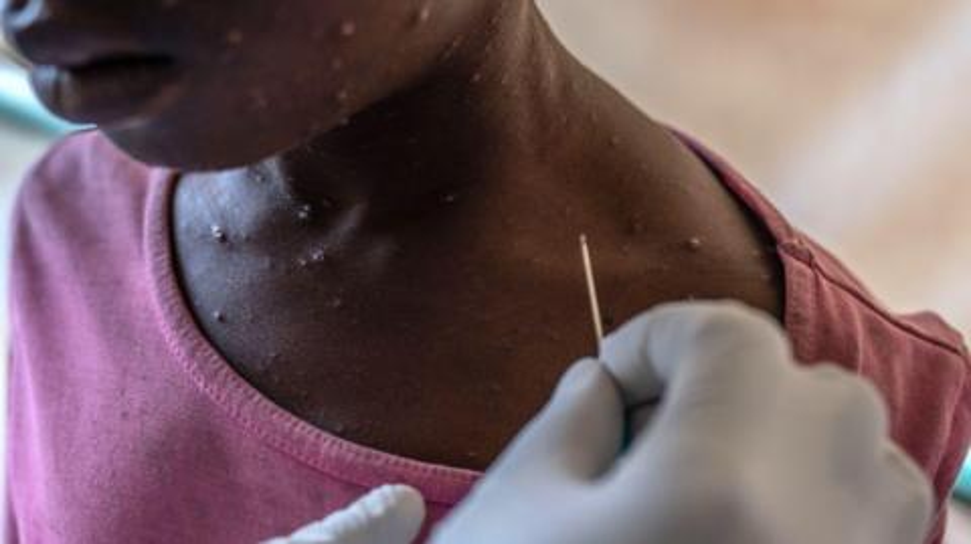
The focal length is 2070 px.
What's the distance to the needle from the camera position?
around 520 millimeters
